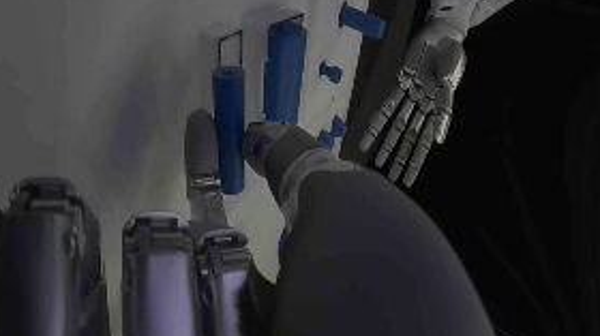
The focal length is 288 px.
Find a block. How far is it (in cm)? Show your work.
Position in the image: (284, 62)
Edge pixels: (264, 66), (302, 71)
Span in the image = √((302 - 264)² + (71 - 66)²) = 38 px
True span ≈ 2.4 cm
Depth = focal length × true span / span in the image = 288 × 2.4 / 38 = 18.2 cm
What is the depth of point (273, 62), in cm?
17.0
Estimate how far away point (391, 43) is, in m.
0.515
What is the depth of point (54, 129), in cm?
9.5
